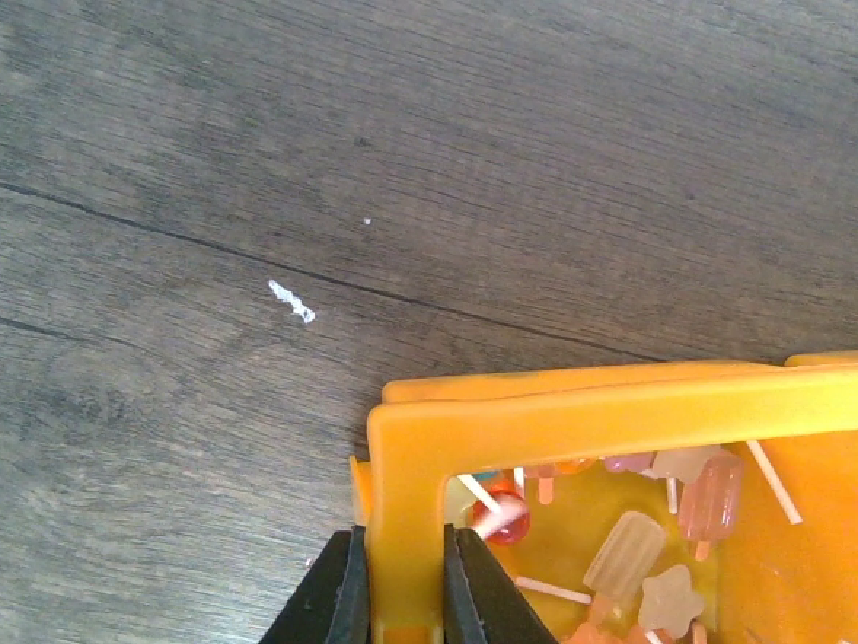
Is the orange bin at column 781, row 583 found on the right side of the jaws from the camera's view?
Yes
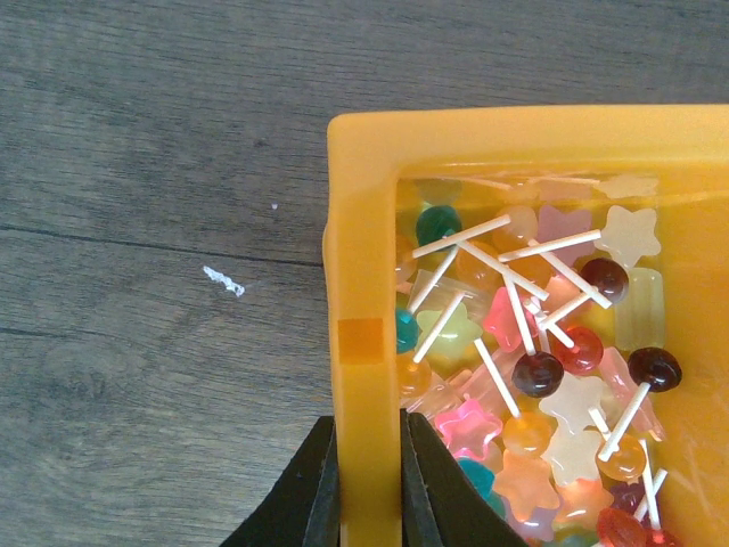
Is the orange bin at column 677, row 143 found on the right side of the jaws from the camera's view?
Yes
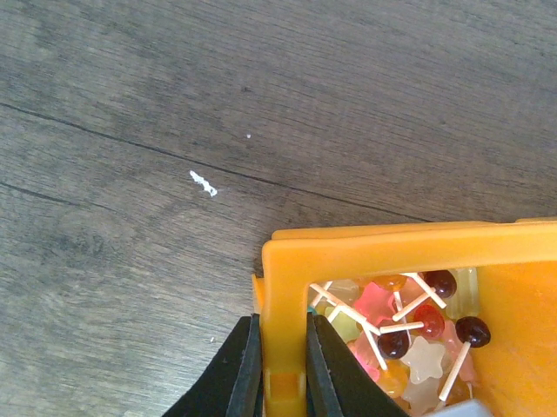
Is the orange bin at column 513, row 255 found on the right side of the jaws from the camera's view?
Yes
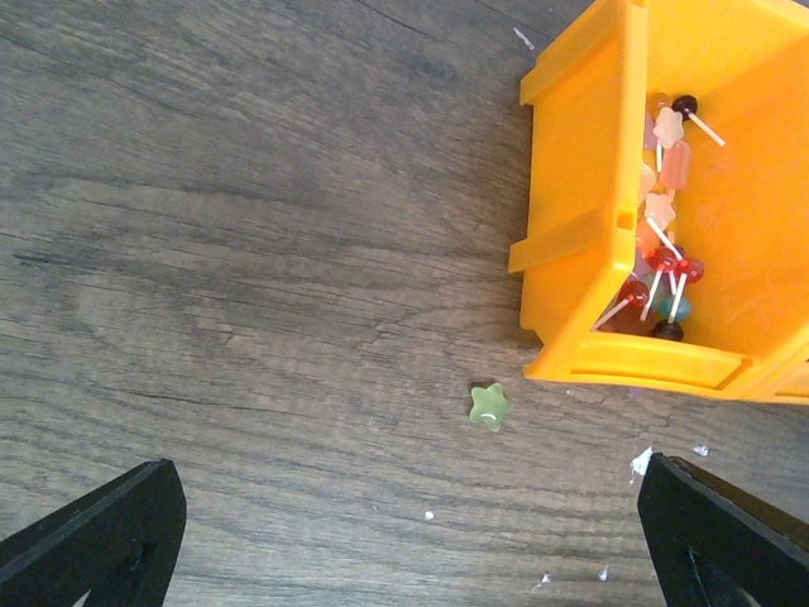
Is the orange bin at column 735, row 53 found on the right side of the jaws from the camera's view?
Yes
